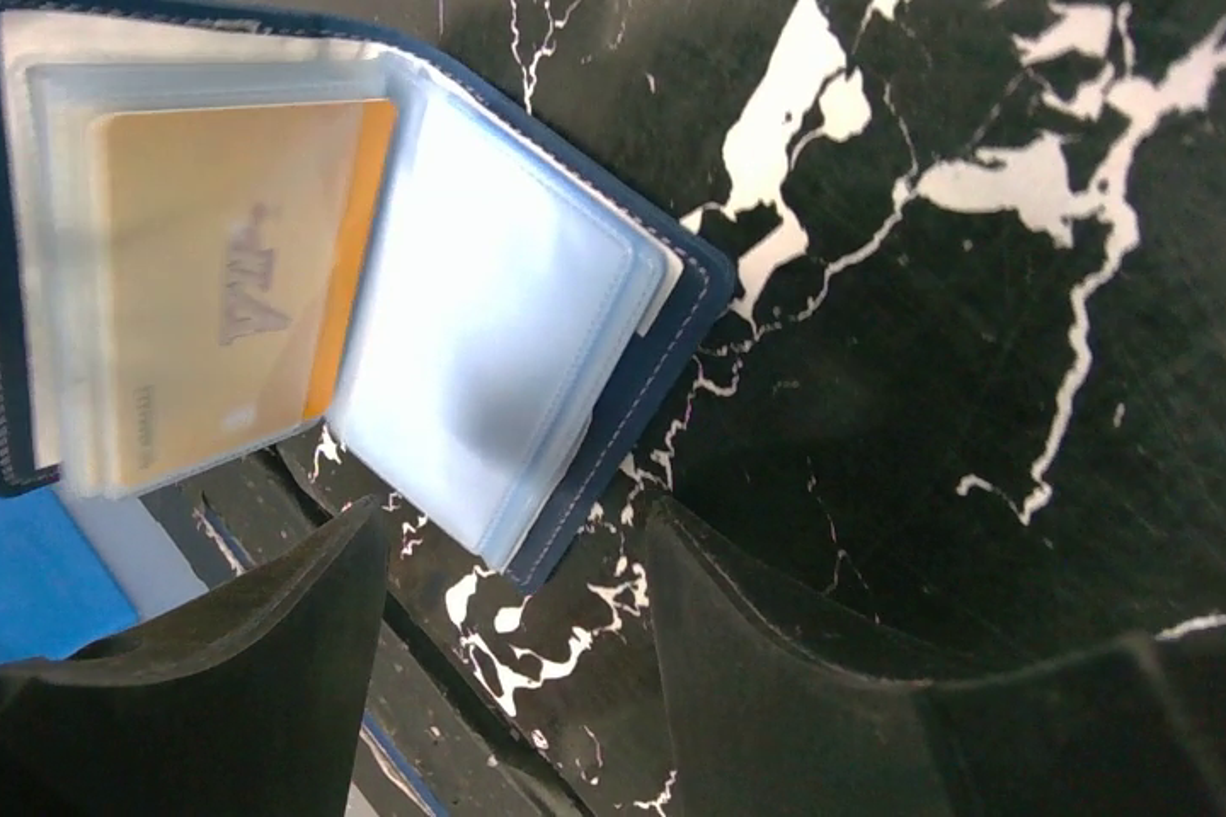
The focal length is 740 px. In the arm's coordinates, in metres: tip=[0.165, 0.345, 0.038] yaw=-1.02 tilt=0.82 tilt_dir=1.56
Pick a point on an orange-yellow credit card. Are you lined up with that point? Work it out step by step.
Orange-yellow credit card: pixel (234, 186)
Spot straight below the gripper: (537, 471)
Gap right in the image ≈ -0.036 m
Gap up in the image ≈ 0.061 m
Image right, in the arm's axes = (cos(yaw), sin(yaw)) = (cos(-1.02), sin(-1.02)) = (0.523, -0.852)
Image up, in the arm's axes = (-sin(yaw), cos(yaw)) = (0.852, 0.523)
Move = gap right · image right + gap up · image up = -0.036 · (0.523, -0.852) + 0.061 · (0.852, 0.523) = (0.033, 0.063) m
New position = tip + move = (0.165, 0.345) + (0.033, 0.063) = (0.198, 0.408) m
Distance to move = √(0.033² + 0.063²) = 0.071 m
Lined up (within 0.02 m)? 0.071 ≥ 0.02, so no
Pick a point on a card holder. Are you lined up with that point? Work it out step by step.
Card holder: pixel (540, 302)
Spot straight below the gripper: (537, 471)
Gap right in the image ≈ 0.000 m
Gap up in the image ≈ 0.039 m
Image right, in the arm's axes = (cos(yaw), sin(yaw)) = (cos(-1.02), sin(-1.02)) = (0.523, -0.852)
Image up, in the arm's axes = (-sin(yaw), cos(yaw)) = (0.852, 0.523)
Move = gap right · image right + gap up · image up = 0.000 · (0.523, -0.852) + 0.039 · (0.852, 0.523) = (0.033, 0.020) m
New position = tip + move = (0.165, 0.345) + (0.033, 0.020) = (0.198, 0.365) m
Distance to move = √(0.033² + 0.020²) = 0.039 m
Lined up (within 0.02 m)? 0.039 ≥ 0.02, so no
